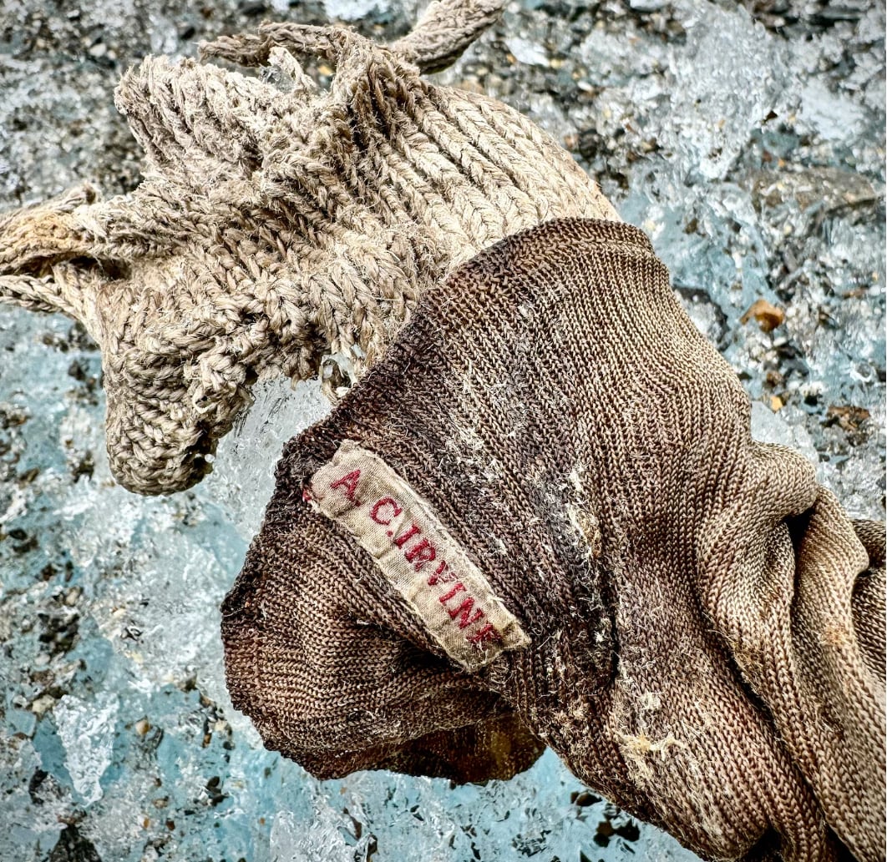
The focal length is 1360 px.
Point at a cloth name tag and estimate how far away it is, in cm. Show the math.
Location: (416, 556)
Edges: (332, 456), (499, 651)
Size in the image = √((499 - 332)² + (651 - 456)²) = 257 px
Actual size ≈ 4.3 cm
Depth = focal length · actual size / size in the image = 1360 · 4.3 / 257 = 22.8 cm
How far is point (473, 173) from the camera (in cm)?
24.9
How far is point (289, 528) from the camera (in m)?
0.237
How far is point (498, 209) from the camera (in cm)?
24.4
